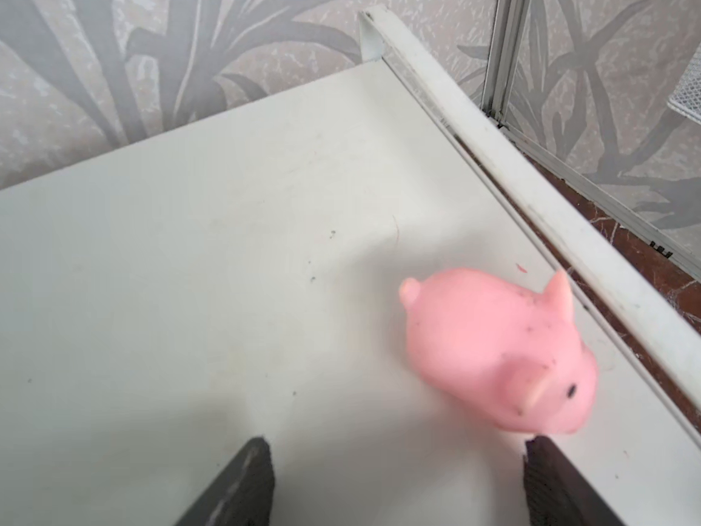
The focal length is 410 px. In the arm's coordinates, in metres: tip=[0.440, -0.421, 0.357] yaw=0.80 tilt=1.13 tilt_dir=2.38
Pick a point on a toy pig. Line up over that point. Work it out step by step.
Toy pig: pixel (496, 346)
Going straight down, the gripper lands at: (396, 469)
Offset right in the picture: about 0.022 m
Offset up in the picture: about 0.017 m
Picture right, in the arm's axes = (cos(yaw), sin(yaw)) = (cos(0.80), sin(0.80)) = (0.697, 0.717)
Picture up, in the arm's axes = (-sin(yaw), cos(yaw)) = (-0.717, 0.697)
Move = offset right * picture right + offset up * picture up = 0.022 * (0.697, 0.717) + 0.017 * (-0.717, 0.697) = (0.003, 0.028) m
Target = tip + move = (0.440, -0.421) + (0.003, 0.028) = (0.443, -0.393) m
Length of the move = sqrt(0.003^2 + 0.028^2) = 0.028 m
Lined up before moving (within 0.02 m)? 0.028 >= 0.02, so no
